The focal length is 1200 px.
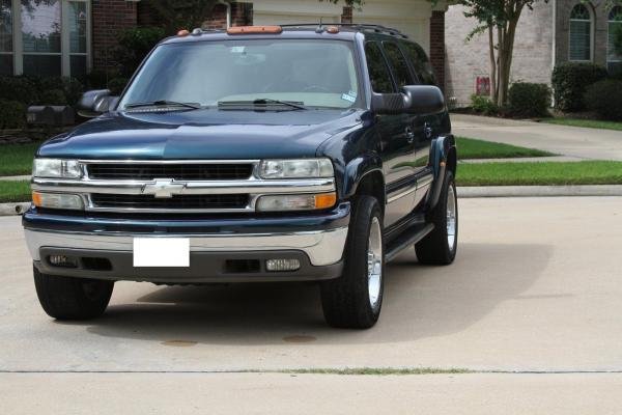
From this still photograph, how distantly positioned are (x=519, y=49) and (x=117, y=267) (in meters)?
28.8

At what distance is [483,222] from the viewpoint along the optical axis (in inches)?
509

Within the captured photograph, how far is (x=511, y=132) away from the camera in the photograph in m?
25.9

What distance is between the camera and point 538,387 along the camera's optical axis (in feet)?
19.8

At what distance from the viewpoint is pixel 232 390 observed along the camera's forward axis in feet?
19.7

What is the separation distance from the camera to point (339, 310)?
287 inches

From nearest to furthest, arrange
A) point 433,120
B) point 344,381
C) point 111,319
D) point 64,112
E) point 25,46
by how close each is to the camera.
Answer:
1. point 344,381
2. point 111,319
3. point 433,120
4. point 64,112
5. point 25,46

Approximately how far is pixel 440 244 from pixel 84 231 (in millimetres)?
3792

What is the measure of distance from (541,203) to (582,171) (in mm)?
2216

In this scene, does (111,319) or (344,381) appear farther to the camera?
(111,319)

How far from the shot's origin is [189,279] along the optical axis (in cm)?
693

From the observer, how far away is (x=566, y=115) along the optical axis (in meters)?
31.9

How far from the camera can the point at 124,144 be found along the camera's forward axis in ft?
23.2

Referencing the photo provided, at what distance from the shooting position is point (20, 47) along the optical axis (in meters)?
23.3

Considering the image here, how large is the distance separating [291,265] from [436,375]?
1.11 meters

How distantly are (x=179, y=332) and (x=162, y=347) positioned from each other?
0.44 m

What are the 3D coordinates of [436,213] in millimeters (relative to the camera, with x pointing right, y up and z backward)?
(1035, -47, -9867)

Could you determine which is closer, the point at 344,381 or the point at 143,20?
the point at 344,381

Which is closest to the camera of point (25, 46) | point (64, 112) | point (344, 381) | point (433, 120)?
point (344, 381)

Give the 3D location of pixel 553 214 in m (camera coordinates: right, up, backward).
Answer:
(2.72, -0.08, -13.48)

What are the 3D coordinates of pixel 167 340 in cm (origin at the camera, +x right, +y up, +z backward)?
(-86, -80, -722)

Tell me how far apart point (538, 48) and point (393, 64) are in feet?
85.0

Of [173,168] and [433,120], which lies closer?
[173,168]
